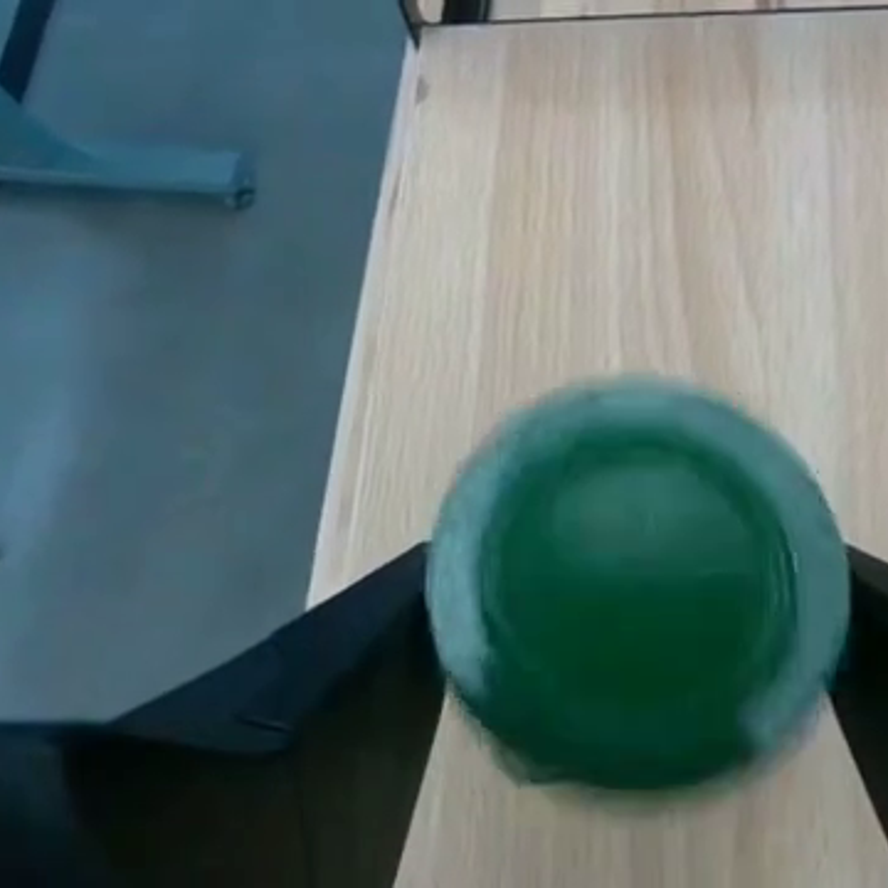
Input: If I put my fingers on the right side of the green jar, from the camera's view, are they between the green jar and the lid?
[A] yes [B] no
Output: [B] no
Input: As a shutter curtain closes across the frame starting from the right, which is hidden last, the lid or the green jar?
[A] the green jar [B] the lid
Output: [B] the lid
